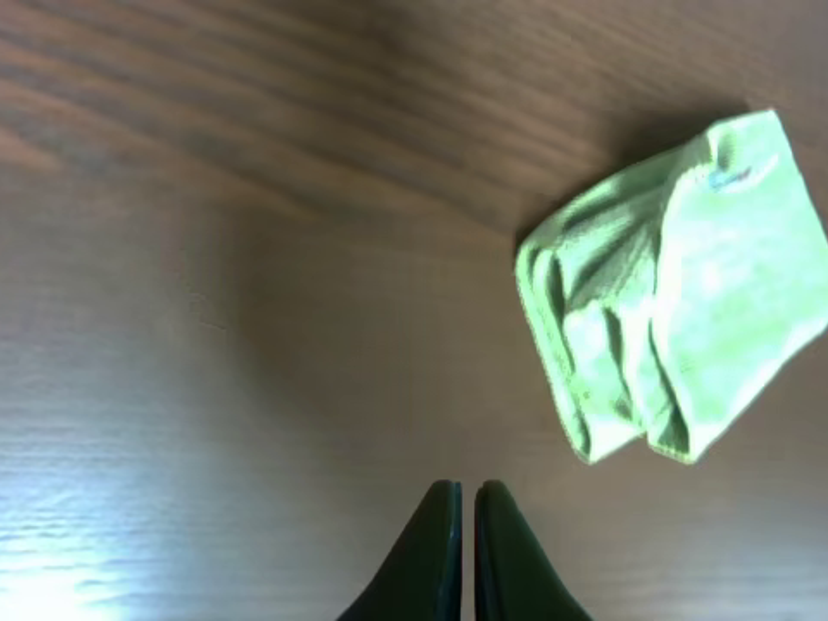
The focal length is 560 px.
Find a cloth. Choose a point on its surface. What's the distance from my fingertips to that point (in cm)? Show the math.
Where the fingertips would meet: at (459, 509), depth ≈ 9.5 cm
Cloth: at (680, 287), depth ≈ 21.8 cm
Ahead = object depth - fingertip depth = 21.8 - 9.5 = 12.3 cm
Right of the fingertips ≈ 8.5 cm
Down from the fingertips ≈ -4.3 cm
Total distance = sqrt(ahead^2 + right^2 + down^2) = sqrt(12.3^2 + 8.5^2 + (-4.3)^2) = 15.6 cm
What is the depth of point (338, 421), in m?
0.206
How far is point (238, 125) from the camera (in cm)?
19.2
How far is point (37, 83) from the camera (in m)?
0.167
